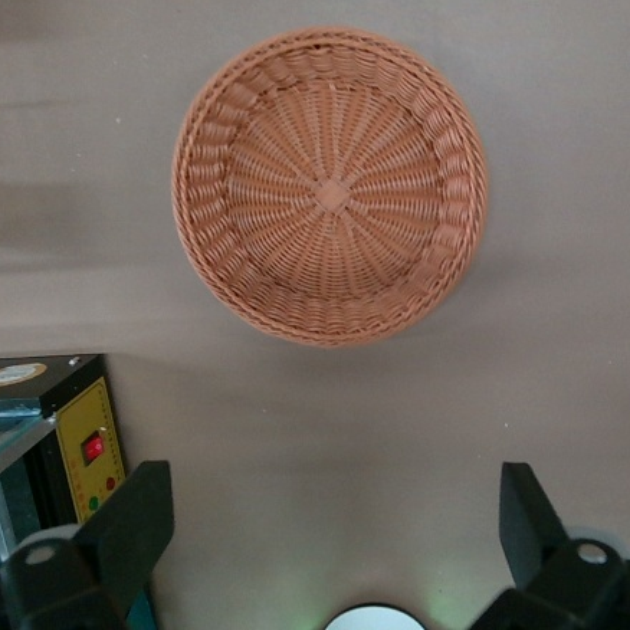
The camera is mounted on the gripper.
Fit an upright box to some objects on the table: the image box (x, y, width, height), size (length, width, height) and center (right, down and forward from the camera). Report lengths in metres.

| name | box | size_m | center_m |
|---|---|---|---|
| brown wicker basket | [173, 27, 313, 320] | [0.283, 0.282, 0.055] | [0.014, -0.118, 0.545] |

